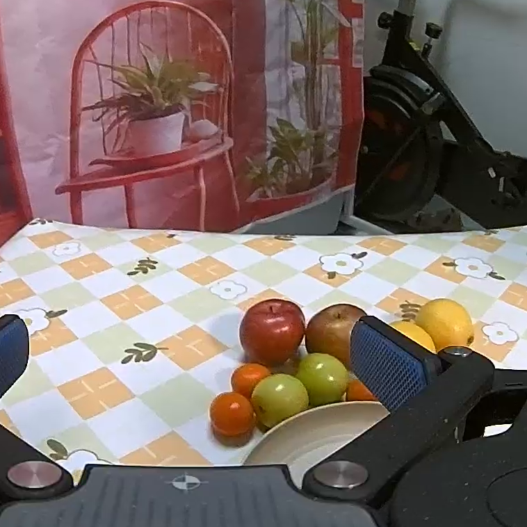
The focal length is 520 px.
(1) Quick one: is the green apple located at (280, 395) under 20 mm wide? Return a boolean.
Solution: False
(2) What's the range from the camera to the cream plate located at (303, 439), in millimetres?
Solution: Around 379 mm.
